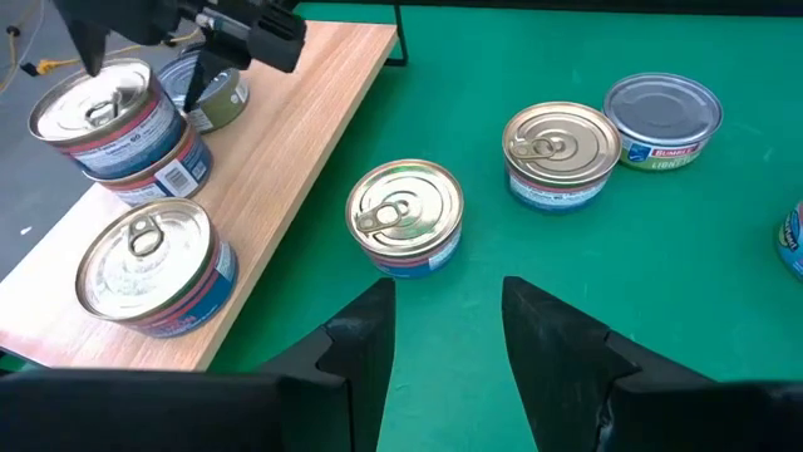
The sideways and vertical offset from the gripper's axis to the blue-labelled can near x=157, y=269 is 16cm to the left and 5cm down.
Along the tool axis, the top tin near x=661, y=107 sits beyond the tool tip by 24cm.
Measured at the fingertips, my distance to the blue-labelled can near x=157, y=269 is 20cm.
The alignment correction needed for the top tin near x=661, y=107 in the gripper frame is 19cm to the right and 4cm up.
